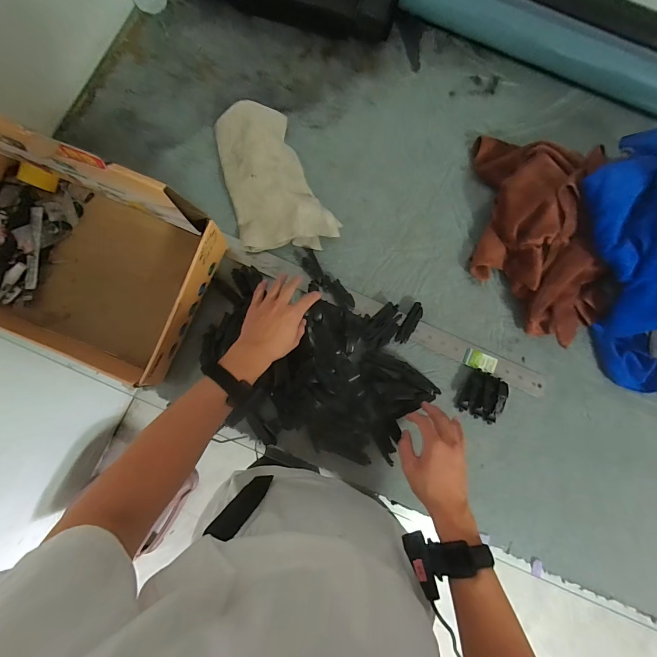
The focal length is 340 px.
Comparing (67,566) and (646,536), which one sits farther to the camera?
(646,536)

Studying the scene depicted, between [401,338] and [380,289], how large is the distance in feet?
0.34

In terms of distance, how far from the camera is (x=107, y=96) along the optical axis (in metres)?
0.70

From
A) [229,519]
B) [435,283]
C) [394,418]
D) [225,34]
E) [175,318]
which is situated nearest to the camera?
[229,519]

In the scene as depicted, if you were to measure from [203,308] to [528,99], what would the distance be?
0.81 metres

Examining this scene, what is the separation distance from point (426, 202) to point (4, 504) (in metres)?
1.35

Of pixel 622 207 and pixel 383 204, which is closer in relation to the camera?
pixel 622 207

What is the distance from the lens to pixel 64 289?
0.62 m

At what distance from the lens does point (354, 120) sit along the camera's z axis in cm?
70.0

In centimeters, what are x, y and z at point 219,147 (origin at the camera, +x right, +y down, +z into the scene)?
(-21.0, -34.9, 64.5)

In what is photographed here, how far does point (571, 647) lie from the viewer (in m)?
1.51

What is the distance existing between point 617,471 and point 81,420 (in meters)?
1.43

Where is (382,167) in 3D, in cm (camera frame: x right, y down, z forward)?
(11.1, -32.8, 68.4)

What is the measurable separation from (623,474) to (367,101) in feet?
2.87

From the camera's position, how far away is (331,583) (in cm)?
32.3

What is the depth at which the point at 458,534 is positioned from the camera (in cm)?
42.0

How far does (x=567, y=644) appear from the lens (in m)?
1.52

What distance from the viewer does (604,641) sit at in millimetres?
1463

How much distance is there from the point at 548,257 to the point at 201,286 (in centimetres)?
60.9

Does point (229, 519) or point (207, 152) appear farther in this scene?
point (207, 152)

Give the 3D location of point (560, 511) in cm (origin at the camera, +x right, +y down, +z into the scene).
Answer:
(41.3, 32.6, 59.6)

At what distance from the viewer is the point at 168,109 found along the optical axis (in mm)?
697

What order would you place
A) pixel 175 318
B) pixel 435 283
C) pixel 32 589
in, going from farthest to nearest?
pixel 435 283 → pixel 175 318 → pixel 32 589
